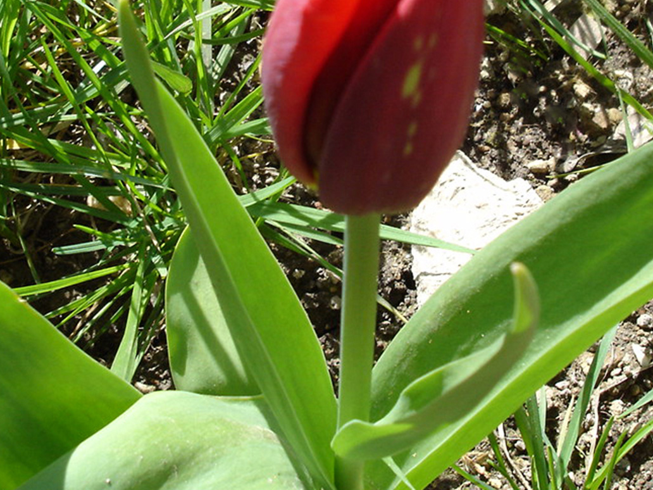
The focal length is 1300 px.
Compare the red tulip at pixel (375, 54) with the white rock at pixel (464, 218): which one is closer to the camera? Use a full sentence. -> The red tulip at pixel (375, 54) and the white rock at pixel (464, 218) differ in depth, and the closer of them is the red tulip.
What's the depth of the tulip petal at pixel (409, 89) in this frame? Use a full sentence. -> The range from the camera to the tulip petal at pixel (409, 89) is 24.1 cm.
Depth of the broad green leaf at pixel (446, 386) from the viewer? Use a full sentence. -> The broad green leaf at pixel (446, 386) appears at a camera distance of 27.0 cm.
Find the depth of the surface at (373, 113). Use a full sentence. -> The camera is separated from the surface at (373, 113) by 24.4 cm.
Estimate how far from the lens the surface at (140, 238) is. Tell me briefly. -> The surface at (140, 238) sits 45.1 cm from the camera.
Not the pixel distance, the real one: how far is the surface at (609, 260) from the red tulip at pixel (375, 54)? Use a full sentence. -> The distance separating the surface at (609, 260) and the red tulip at pixel (375, 54) is roughly 11.3 cm.
